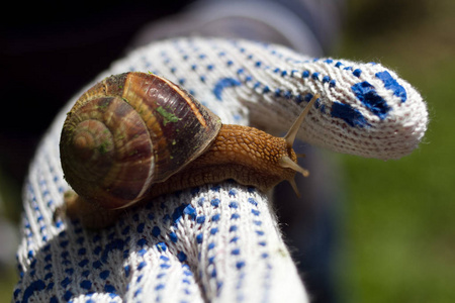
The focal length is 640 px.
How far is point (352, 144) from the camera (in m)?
0.156
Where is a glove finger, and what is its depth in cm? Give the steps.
Position in the image: (288, 90)
Opposite edges: (130, 54), (425, 126)
Size in pixels = sqrt((425 - 130)^2 + (126 - 54)^2) = 304 px
Real size ≈ 7.9 cm
Distance = focal length * real size / size in pixels = 640 * 7.9 / 304 = 16.6 cm
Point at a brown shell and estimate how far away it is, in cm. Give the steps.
Position in the image: (132, 137)
Opposite edges: (64, 170), (201, 105)
Size in pixels = sqrt((201 - 64)^2 + (170 - 105)^2) = 152 px
Real size ≈ 3.6 cm
Distance = focal length * real size / size in pixels = 640 * 3.6 / 152 = 15.2 cm
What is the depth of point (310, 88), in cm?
16.1
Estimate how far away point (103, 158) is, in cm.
14.8
